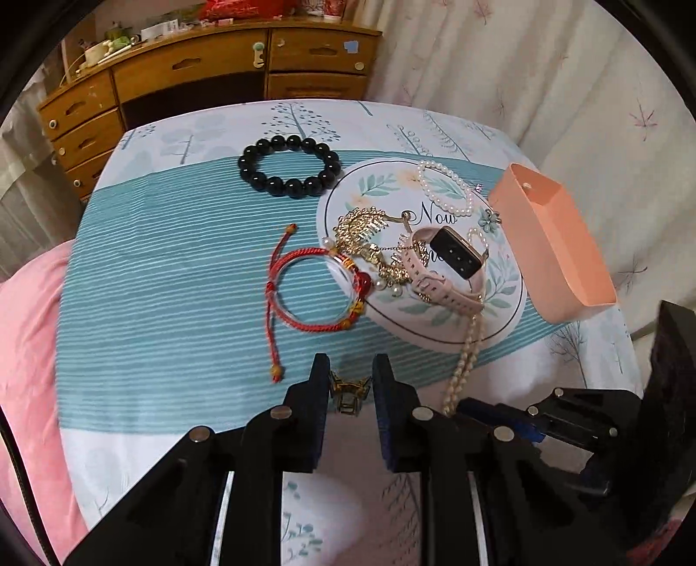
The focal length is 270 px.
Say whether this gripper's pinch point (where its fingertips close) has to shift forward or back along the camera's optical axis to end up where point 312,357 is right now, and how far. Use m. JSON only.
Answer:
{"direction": "forward", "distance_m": 0.026}

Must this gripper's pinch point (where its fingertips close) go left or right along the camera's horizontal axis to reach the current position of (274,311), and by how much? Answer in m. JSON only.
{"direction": "left", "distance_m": 0.045}

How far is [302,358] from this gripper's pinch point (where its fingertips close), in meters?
0.036

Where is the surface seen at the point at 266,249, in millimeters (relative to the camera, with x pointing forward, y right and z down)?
(182, -57, -32)

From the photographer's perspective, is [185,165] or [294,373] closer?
[294,373]

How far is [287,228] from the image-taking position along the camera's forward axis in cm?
18.8

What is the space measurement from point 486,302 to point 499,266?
4.8 cm

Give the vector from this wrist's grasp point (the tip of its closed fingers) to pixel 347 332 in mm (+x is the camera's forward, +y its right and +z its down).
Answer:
(37, 1, -11)

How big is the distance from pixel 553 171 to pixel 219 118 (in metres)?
0.544

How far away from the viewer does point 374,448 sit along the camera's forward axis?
0.138 m

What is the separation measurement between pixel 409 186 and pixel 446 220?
0.050 metres

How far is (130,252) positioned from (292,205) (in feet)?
0.462

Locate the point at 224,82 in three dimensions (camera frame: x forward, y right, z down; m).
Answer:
(0.571, -0.378, -0.660)

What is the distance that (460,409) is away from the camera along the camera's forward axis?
14.3 cm

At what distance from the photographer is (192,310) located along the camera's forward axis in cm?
15.3

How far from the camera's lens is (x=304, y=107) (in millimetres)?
287

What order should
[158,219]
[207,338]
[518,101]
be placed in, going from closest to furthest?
[207,338]
[158,219]
[518,101]

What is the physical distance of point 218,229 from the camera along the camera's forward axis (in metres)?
0.183

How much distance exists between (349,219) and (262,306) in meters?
0.095

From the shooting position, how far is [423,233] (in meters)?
0.197

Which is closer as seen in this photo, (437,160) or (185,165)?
(185,165)

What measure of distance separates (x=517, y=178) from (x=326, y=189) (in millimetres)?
235

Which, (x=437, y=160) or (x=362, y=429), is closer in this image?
(x=362, y=429)

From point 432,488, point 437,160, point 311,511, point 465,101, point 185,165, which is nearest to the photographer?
point 432,488

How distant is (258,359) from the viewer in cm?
14.9

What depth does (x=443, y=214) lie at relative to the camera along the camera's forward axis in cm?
23.4

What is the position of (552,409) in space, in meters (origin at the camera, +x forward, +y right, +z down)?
(0.117, 0.127, 0.070)
